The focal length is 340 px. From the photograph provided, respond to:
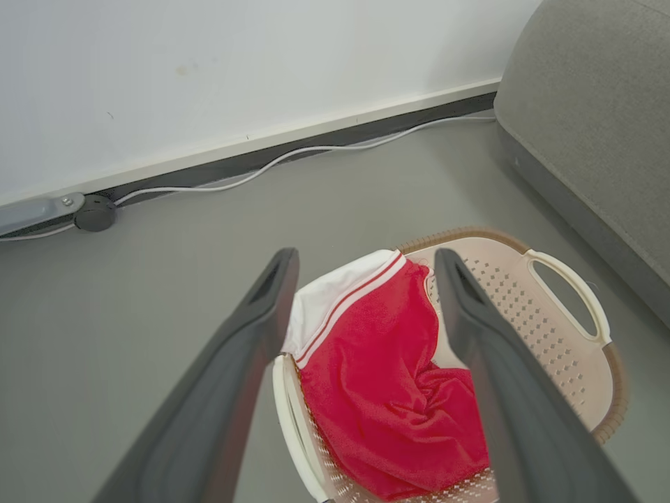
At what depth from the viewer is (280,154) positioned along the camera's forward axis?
0.584 meters

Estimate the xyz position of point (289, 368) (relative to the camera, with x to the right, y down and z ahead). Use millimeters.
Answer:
(-37, 97, 286)

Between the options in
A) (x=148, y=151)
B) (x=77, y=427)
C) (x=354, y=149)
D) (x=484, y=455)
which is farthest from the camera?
(x=354, y=149)

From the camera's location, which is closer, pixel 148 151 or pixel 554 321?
pixel 554 321

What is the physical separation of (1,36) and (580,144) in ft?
2.143

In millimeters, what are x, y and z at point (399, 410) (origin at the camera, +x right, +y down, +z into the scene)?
(57, 139, 297)

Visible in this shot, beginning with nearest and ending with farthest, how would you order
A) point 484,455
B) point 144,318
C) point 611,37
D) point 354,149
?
1. point 484,455
2. point 611,37
3. point 144,318
4. point 354,149

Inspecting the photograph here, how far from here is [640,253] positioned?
13.89 inches

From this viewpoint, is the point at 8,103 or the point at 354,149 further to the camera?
the point at 354,149

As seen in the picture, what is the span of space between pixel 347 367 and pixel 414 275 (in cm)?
11.5

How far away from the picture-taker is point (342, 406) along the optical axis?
308 millimetres

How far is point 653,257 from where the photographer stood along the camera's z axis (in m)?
0.340

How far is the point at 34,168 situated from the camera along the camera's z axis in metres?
0.459

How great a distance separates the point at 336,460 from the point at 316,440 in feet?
0.110

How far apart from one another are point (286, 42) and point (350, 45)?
97mm

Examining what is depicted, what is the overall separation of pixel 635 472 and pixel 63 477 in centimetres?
59.2

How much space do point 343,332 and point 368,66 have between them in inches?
16.50

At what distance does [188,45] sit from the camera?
0.416 m

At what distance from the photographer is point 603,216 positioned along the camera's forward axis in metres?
0.383

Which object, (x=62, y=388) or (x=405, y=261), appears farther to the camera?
(x=62, y=388)

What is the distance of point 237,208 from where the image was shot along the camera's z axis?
0.541m

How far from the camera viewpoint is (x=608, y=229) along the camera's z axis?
15.26 inches

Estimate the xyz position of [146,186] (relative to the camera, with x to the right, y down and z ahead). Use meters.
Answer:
(-0.294, -0.102, 0.538)
